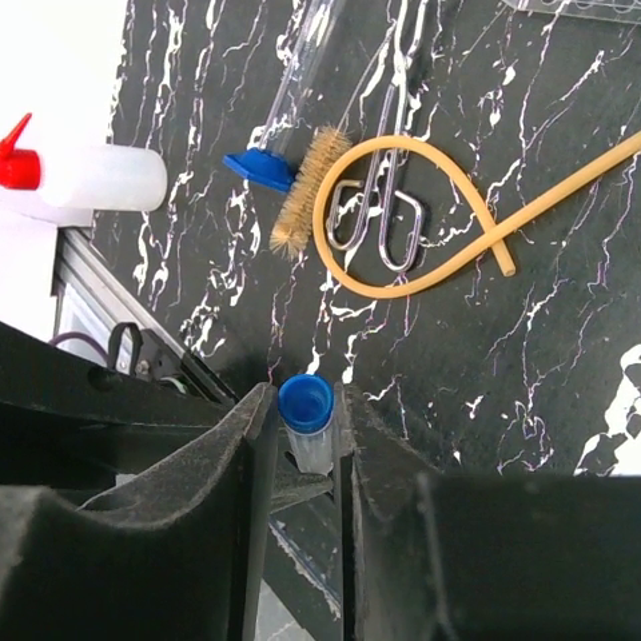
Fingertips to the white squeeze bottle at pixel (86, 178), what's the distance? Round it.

43 centimeters

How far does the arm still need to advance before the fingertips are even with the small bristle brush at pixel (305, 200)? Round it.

24 centimeters

